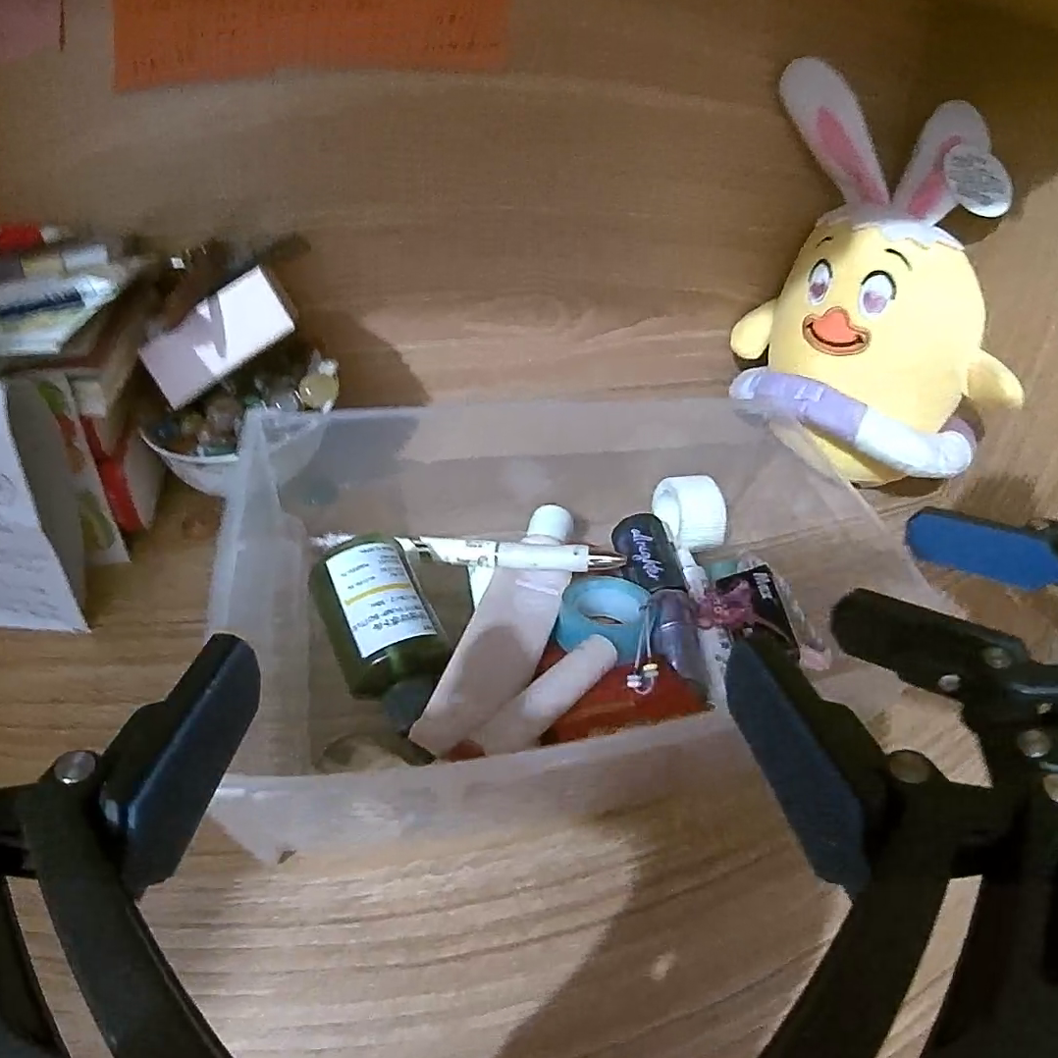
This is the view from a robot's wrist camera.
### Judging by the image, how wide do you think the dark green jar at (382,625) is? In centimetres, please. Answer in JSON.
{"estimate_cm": 3.7}

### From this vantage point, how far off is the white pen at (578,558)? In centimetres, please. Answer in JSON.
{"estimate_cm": 24.7}

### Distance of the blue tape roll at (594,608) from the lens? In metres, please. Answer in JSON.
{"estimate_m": 0.234}

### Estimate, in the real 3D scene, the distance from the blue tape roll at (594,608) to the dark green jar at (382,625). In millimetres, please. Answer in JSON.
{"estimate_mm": 86}

